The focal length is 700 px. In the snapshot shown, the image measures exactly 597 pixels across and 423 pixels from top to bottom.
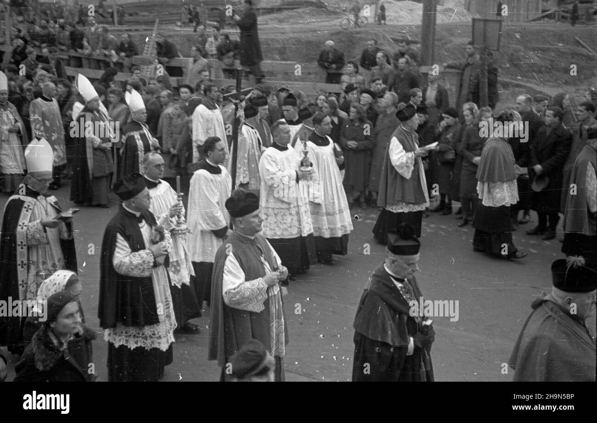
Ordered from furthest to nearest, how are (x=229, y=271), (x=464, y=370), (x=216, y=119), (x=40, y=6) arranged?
(x=216, y=119), (x=40, y=6), (x=464, y=370), (x=229, y=271)

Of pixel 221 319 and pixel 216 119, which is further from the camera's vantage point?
pixel 216 119

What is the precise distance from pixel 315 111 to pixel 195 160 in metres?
1.52

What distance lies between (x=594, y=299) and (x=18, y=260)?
4.33 metres

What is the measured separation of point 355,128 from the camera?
334 inches

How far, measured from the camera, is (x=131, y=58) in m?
7.64

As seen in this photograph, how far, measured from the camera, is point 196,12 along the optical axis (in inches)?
285

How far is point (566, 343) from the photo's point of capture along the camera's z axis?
13.8ft

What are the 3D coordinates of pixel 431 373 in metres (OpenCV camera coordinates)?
(0.90, 1.09, 4.68)

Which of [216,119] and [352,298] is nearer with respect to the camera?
[352,298]

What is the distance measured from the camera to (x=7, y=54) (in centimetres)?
684

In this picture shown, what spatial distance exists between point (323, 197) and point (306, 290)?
1.59m

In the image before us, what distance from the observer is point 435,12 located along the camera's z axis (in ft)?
22.6

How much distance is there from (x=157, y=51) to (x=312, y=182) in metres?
2.25

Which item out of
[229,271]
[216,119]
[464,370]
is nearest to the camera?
[229,271]

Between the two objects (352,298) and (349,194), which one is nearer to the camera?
(352,298)

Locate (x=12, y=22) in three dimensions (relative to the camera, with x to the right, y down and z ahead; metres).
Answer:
(-2.83, -1.87, 6.87)

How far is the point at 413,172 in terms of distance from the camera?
795 cm

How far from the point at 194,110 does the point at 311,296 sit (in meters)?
2.89

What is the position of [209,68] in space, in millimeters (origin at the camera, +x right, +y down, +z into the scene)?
(-1030, -1647, 8023)

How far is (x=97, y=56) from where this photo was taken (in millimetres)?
7355

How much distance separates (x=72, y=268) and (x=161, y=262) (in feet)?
3.90

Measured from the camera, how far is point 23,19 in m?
6.92
